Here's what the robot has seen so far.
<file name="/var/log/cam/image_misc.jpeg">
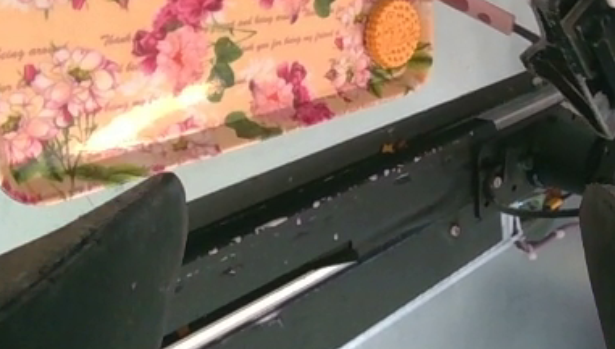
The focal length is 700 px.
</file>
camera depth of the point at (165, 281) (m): 0.143
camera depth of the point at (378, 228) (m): 0.520
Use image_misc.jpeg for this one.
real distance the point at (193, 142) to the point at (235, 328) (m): 0.130
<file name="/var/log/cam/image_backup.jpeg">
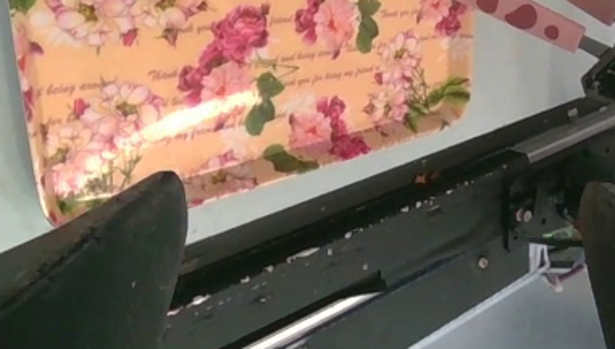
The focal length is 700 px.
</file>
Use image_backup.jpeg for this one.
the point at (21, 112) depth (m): 0.329
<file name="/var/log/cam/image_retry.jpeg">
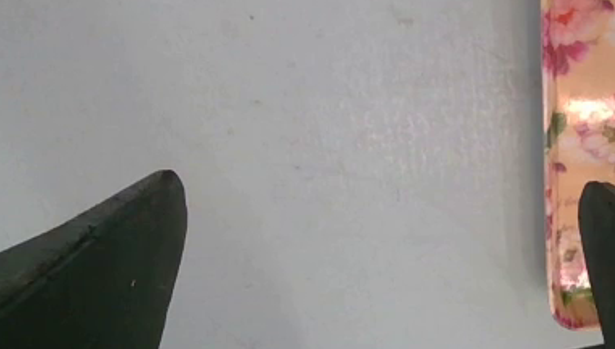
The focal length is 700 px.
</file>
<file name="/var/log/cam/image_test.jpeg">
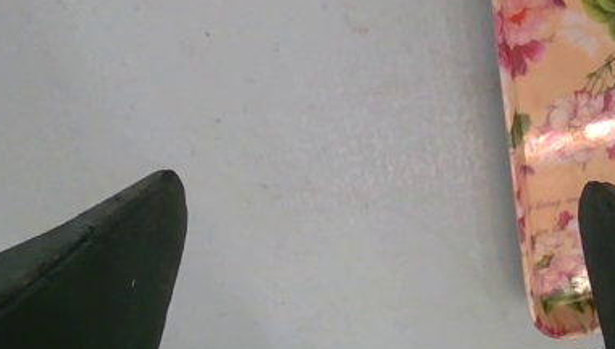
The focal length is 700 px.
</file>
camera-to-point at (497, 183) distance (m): 0.321
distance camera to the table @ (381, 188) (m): 0.318
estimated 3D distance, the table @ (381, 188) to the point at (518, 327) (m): 0.112
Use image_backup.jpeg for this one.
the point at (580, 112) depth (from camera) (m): 0.635
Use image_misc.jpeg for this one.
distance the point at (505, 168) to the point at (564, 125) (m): 0.071
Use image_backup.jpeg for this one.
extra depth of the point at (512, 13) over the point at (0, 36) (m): 0.084
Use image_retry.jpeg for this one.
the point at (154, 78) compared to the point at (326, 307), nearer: point at (154, 78)
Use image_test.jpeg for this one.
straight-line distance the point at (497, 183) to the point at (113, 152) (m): 0.172
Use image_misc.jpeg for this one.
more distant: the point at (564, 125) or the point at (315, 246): point at (564, 125)
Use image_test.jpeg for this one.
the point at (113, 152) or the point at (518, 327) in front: point at (113, 152)
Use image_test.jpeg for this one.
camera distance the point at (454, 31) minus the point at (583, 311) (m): -0.058
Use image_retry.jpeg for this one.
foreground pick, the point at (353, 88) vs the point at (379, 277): point at (353, 88)
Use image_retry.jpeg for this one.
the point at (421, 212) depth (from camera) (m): 0.328
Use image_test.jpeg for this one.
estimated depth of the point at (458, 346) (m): 0.359
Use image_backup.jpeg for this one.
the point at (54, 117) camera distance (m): 0.335
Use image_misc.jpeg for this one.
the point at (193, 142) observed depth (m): 0.394
